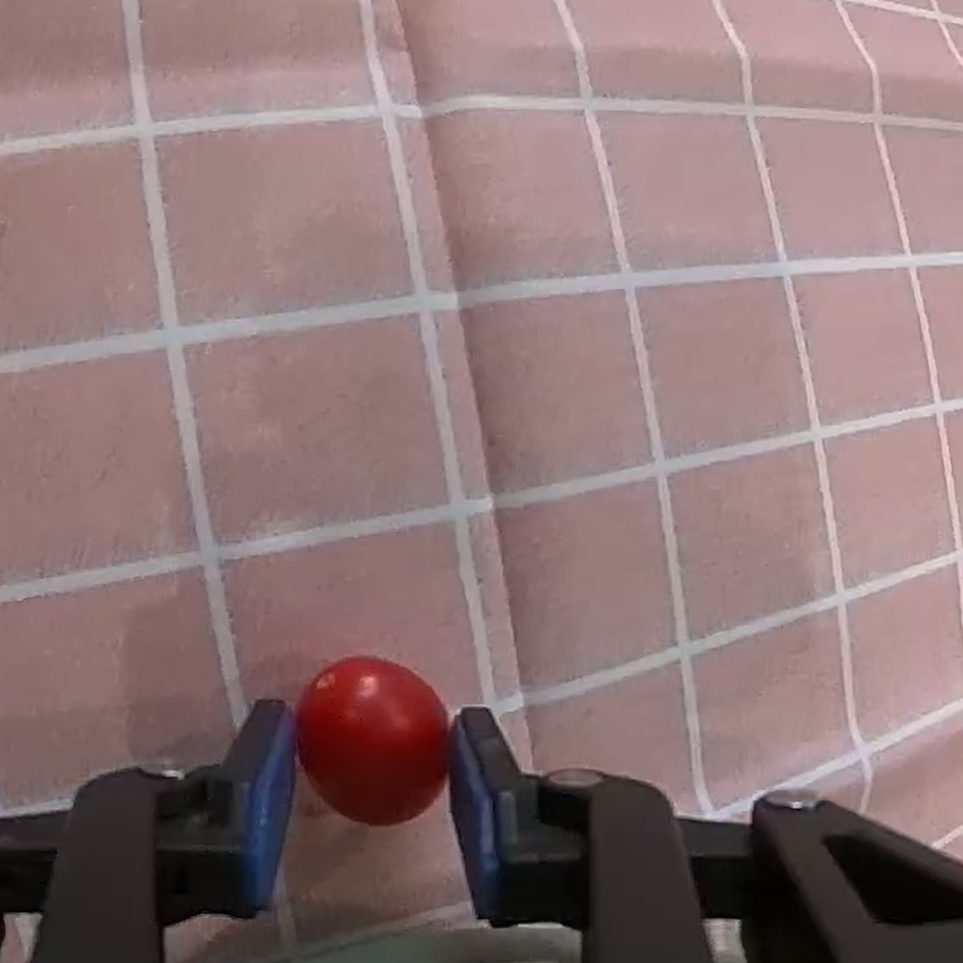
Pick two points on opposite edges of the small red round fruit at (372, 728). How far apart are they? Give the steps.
True span ≈ 2.7 cm
Edge pixels: (372, 658), (372, 823)
Span in pixels = 823 − 658 = 165 px
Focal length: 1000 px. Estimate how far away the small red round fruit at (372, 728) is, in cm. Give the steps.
Depth = focal length × true span ÷ span in pixels = 1000 × 2.7 ÷ 165 = 16.4 cm
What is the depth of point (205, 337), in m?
0.174
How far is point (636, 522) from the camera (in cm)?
19.9
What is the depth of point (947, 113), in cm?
23.7
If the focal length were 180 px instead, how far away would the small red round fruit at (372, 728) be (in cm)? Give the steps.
Depth = focal length × true span ÷ span in pixels = 180 × 2.7 ÷ 165 = 2.9 cm
